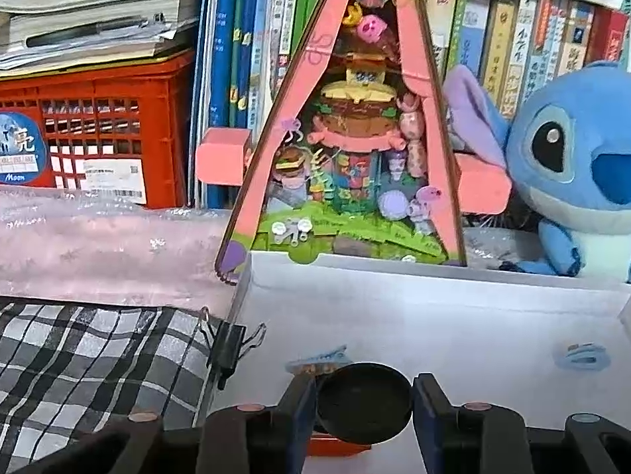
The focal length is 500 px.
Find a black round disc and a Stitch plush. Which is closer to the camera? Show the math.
Black round disc: pixel (364, 403), depth ≈ 16.0 cm
Stitch plush: pixel (596, 167), depth ≈ 29.5 cm
Comparison: 16.0 < 29.5
Answer: black round disc
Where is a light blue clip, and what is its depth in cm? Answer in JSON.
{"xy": [583, 356], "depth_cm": 30.5}
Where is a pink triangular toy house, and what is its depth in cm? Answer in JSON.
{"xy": [354, 127], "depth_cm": 30.3}
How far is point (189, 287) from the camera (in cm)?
32.7
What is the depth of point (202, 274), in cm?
34.0
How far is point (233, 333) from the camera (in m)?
0.258
